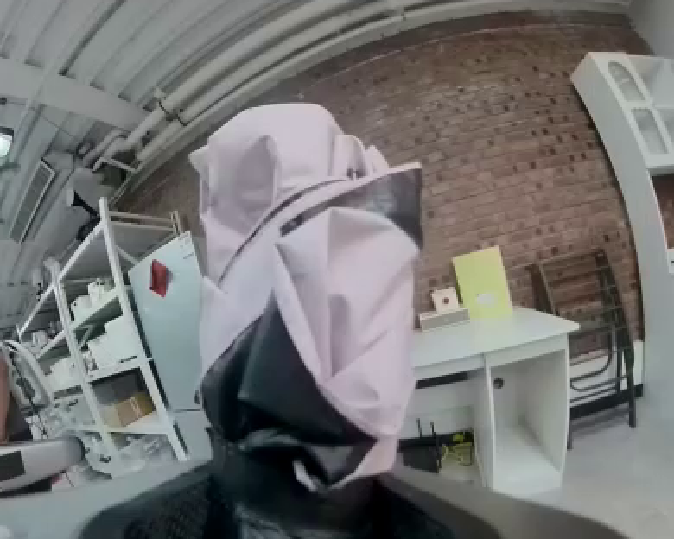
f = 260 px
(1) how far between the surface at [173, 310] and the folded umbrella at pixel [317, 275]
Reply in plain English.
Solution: The distance is about 1.299 m.
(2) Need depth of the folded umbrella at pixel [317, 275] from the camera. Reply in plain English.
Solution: It's 0.063 m away.
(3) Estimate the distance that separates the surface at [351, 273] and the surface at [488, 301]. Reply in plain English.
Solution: Straight line: 1.410 m.
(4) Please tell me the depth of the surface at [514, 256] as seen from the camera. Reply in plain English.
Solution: I'd say 1.344 m.
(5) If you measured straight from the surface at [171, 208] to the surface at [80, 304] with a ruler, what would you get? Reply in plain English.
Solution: 1.035 m
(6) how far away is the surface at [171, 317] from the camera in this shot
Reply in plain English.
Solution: The depth is 1.095 m.
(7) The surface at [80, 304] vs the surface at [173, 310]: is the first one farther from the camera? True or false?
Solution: true
